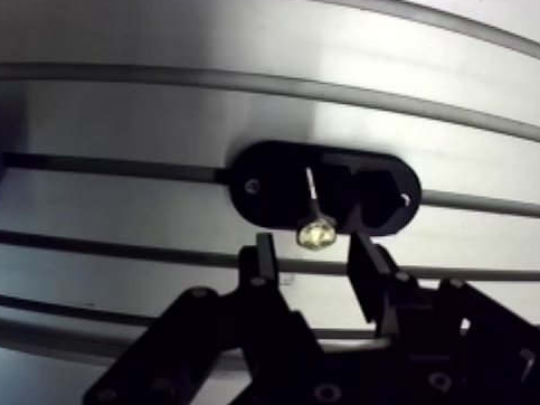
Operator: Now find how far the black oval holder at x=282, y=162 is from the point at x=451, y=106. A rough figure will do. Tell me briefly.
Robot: Straight line: 10 centimetres.
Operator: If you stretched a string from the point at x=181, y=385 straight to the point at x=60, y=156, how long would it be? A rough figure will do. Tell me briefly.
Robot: Somewhere around 16 centimetres.
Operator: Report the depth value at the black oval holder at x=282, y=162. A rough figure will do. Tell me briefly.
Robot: Depth: 21 centimetres.
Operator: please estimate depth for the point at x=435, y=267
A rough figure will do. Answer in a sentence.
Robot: The camera is 26 centimetres from the point at x=435, y=267.
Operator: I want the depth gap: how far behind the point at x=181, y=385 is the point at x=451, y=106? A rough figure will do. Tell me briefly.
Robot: By about 12 centimetres.
